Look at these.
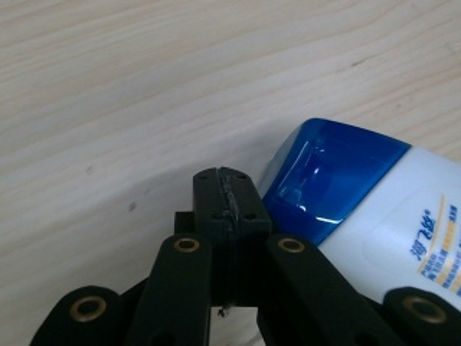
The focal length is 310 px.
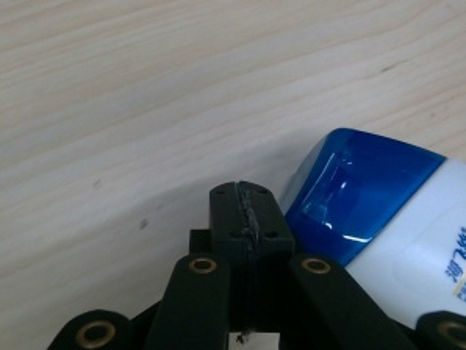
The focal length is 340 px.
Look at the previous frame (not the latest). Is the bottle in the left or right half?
right
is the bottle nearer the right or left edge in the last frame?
right
